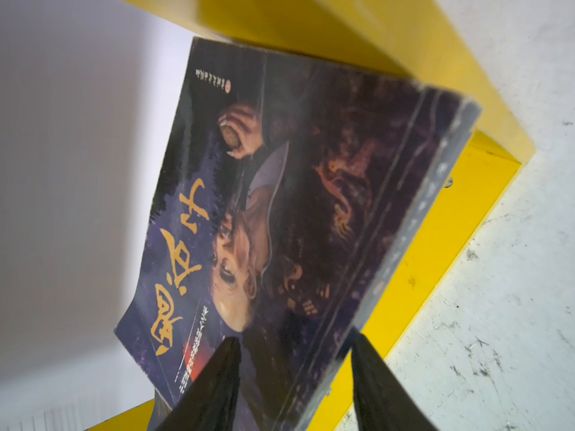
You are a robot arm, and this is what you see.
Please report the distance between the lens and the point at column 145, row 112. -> 28.6 cm
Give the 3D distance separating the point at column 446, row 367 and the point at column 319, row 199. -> 23.0 cm
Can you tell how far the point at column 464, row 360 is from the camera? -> 20.3 cm
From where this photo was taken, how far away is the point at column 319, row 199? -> 7.8 cm
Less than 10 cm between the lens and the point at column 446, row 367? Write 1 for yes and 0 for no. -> 0
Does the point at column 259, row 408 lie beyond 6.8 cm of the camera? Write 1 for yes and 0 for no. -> 1
